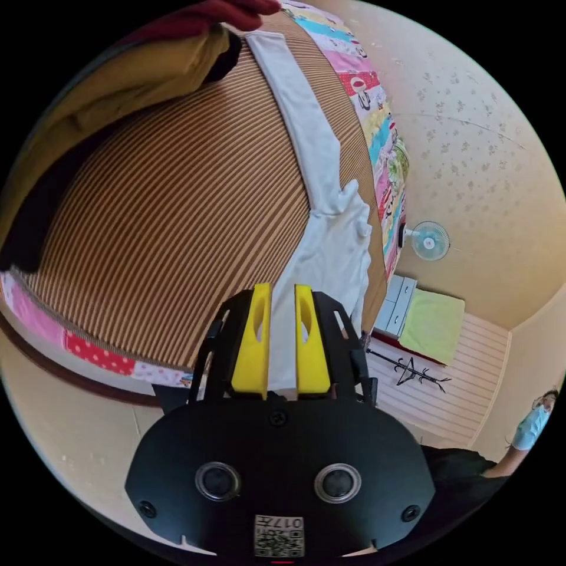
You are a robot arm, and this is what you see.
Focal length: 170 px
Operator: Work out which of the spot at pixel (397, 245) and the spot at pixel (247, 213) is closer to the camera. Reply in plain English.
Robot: The spot at pixel (247, 213) sits closer.
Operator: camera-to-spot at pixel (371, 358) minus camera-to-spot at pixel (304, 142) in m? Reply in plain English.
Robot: Roughly 2.09 m.
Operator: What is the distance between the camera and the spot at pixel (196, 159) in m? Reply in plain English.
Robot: Roughly 0.16 m from the viewpoint.
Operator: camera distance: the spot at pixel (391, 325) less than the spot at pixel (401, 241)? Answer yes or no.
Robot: no
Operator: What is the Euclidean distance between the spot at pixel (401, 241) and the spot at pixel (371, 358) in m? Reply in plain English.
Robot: My estimate is 1.89 m.
